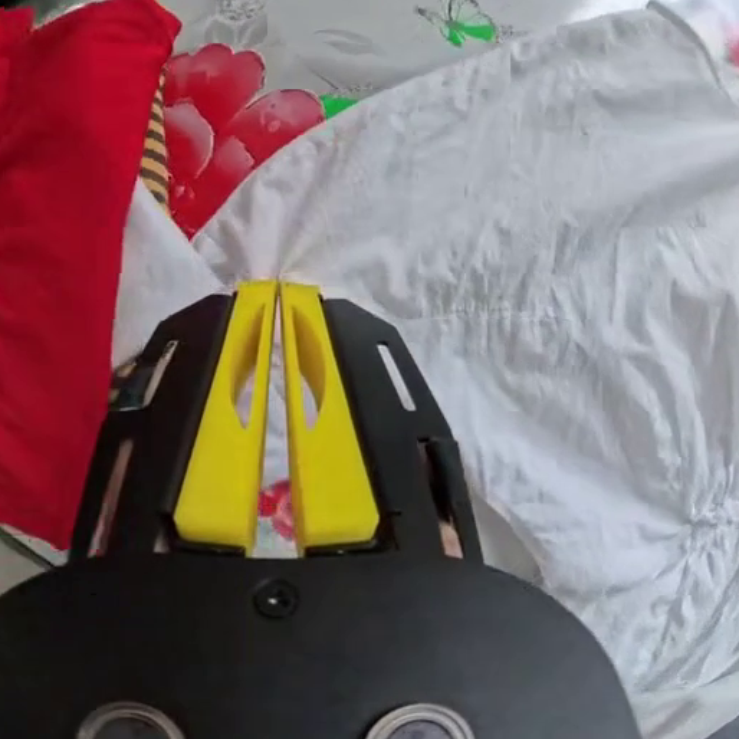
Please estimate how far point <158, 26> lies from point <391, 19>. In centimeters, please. approximately 15.3 centimeters
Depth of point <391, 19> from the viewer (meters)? approximately 0.204 meters
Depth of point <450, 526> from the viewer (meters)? approximately 0.073 meters
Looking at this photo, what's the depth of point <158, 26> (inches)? approximately 5.6 inches
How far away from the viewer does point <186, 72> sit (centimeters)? approximately 20.4 centimeters
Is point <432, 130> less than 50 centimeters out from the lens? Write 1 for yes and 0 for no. 1
